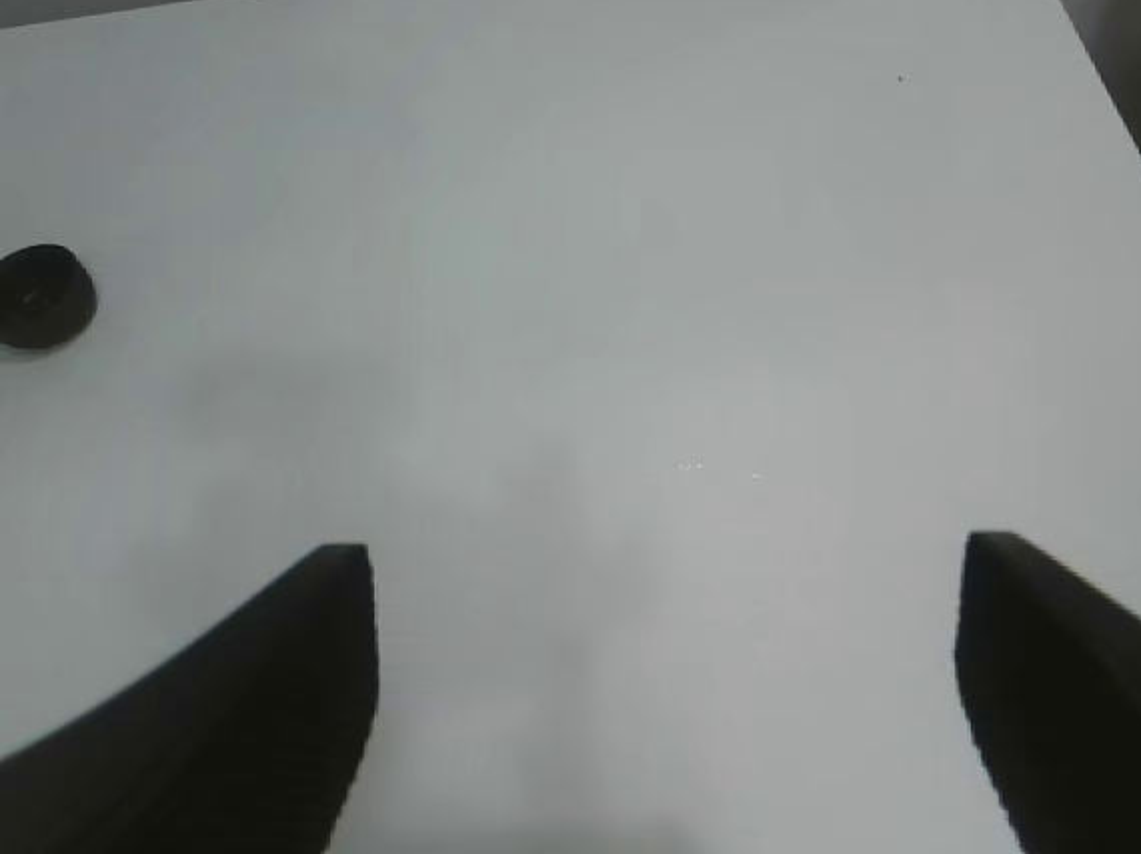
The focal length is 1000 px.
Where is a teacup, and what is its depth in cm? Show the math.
Pixel: (41, 295)
Edge pixels: (49, 245), (49, 351)
Apparent size = 351 - 245 = 106 px
Actual size: about 4.9 cm
Distance = focal length * actual size / apparent size = 1000 * 4.9 / 106 = 46.2 cm
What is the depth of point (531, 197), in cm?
47.6
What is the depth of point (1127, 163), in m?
0.464
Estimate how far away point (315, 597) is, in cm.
9.8
